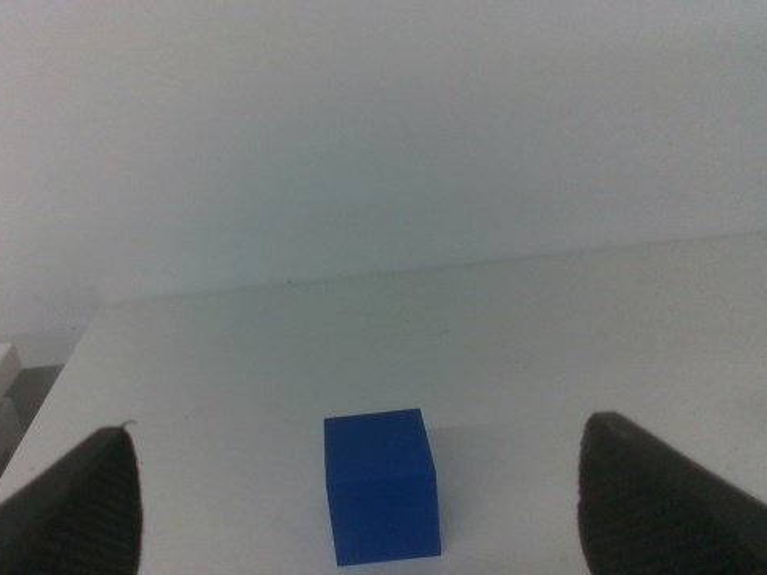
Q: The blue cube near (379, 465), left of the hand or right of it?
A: Right
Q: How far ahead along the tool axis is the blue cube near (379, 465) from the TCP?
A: 0.172m
